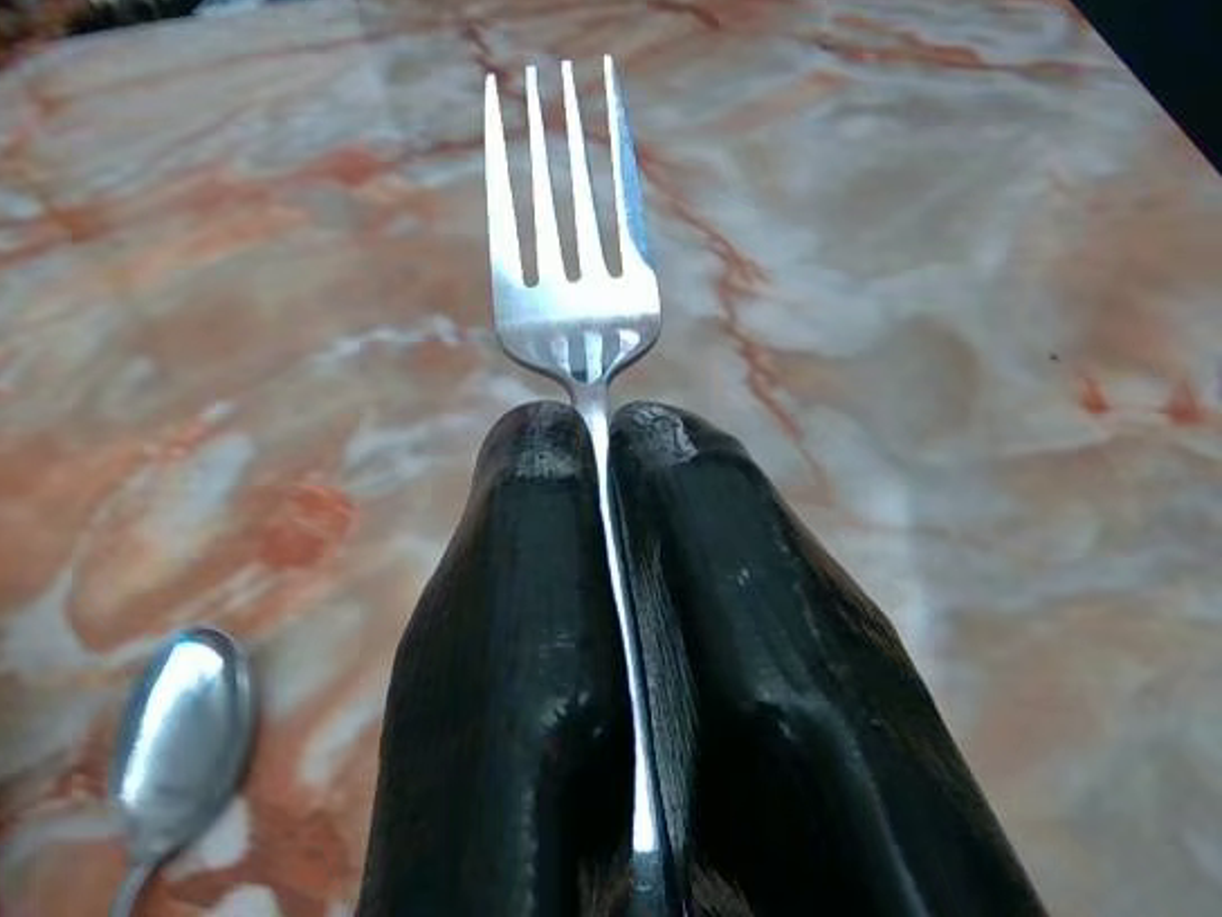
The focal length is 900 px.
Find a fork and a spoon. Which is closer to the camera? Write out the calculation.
Fork: at (580, 327), depth ≈ 12.3 cm
Spoon: at (192, 713), depth ≈ 24.4 cm
Comparison: 12.3 < 24.4
Answer: fork
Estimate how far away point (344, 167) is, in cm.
54.2
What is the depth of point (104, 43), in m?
0.910
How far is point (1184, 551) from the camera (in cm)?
24.2
